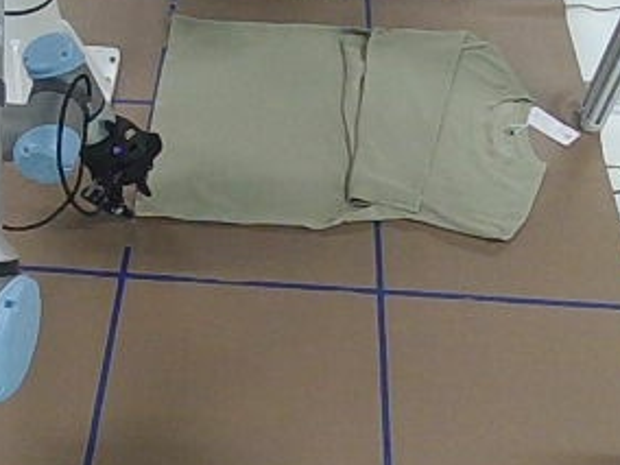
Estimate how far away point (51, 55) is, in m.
1.033
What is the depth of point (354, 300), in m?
1.228
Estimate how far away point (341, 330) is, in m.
1.195
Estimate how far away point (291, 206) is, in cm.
133.4
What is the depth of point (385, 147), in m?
1.408
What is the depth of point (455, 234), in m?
1.299
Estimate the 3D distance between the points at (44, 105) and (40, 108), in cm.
0.6
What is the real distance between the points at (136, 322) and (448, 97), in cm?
74.2
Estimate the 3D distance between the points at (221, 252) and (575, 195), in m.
0.604
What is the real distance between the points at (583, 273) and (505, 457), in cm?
35.8
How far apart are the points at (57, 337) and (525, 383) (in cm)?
67.8
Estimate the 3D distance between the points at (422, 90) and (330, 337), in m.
0.585
